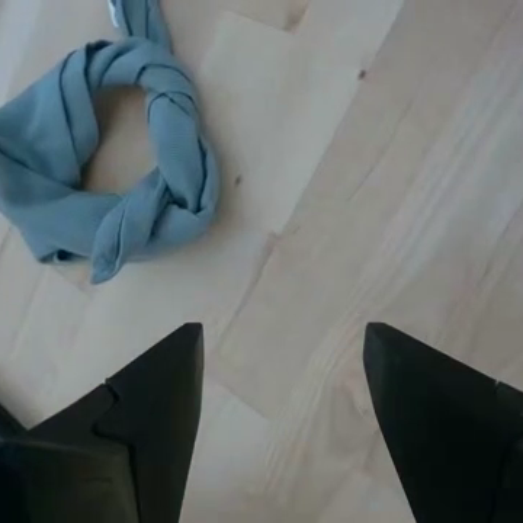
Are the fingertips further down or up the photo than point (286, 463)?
Up
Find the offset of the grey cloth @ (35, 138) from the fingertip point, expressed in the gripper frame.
Left by 14.1 centimeters, up by 3.1 centimeters, forward by 20.4 centimeters
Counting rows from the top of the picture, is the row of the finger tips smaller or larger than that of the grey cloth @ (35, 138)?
Larger
